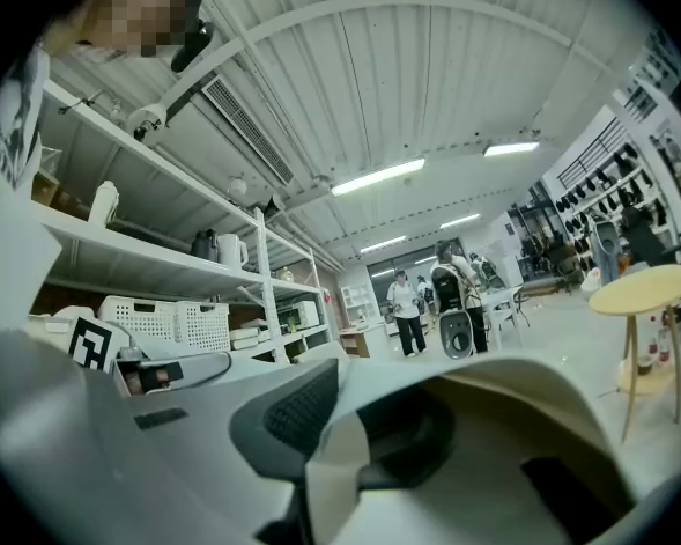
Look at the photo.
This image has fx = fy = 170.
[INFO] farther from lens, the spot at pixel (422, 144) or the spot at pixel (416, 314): The spot at pixel (416, 314).
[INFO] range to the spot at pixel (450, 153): 195 centimeters.
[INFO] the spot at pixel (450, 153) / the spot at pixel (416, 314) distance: 266 centimeters.
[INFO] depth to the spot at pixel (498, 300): 140 centimeters.
